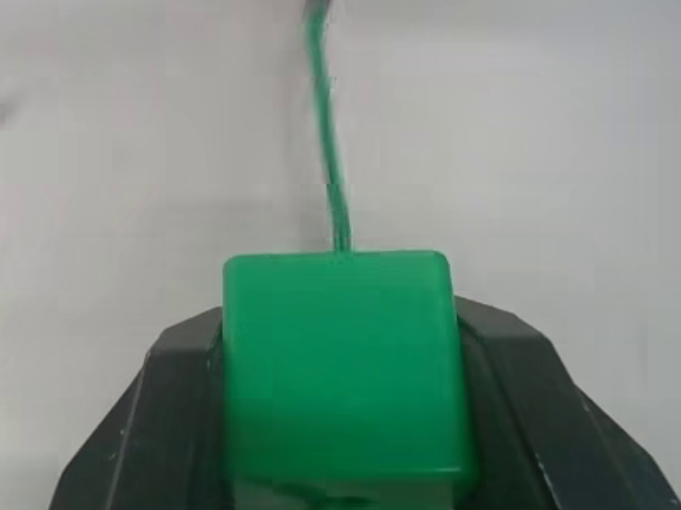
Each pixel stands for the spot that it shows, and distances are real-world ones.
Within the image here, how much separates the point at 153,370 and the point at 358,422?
0.023 m

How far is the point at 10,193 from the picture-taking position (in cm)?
11.2

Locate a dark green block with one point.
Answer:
(343, 383)

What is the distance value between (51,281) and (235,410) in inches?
1.97

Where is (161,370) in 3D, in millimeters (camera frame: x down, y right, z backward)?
(13, -20, -72)

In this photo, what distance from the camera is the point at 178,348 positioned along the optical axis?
0.076 metres

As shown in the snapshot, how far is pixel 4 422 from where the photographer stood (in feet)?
0.307

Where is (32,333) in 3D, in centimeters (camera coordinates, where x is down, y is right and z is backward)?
(1.3, -4.9, -10.0)

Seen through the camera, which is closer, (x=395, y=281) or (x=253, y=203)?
(x=395, y=281)

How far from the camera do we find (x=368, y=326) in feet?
0.254

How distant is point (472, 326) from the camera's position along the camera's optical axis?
0.265ft

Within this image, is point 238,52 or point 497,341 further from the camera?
point 238,52

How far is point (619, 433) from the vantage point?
6.7 cm

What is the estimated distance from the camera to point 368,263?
3.21 inches

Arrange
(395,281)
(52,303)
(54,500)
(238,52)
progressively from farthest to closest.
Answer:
(238,52)
(52,303)
(395,281)
(54,500)

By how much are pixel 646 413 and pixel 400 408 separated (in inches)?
2.17

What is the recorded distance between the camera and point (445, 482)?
0.071 metres
